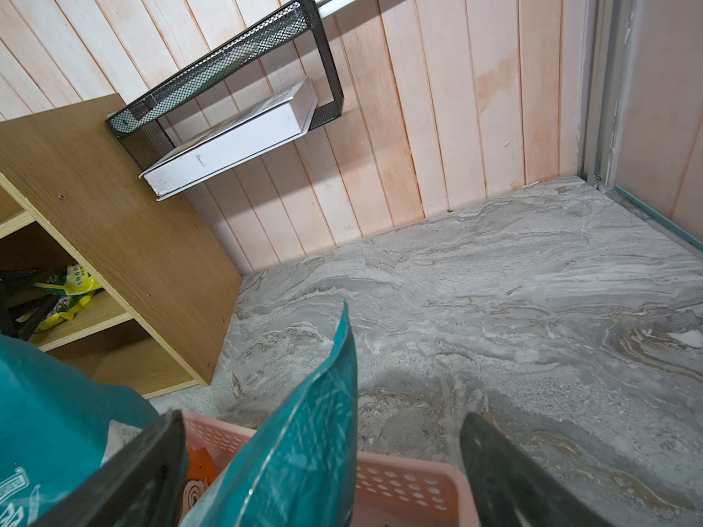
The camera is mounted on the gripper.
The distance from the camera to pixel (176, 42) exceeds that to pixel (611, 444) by 0.19 m.
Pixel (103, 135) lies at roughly 0.38 m from the camera.
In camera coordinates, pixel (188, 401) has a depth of 0.45 m.
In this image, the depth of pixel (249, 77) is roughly 0.49 m.
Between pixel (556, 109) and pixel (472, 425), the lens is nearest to pixel (472, 425).
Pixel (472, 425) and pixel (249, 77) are 0.56 m apart.
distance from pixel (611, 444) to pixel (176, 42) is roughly 0.73 m
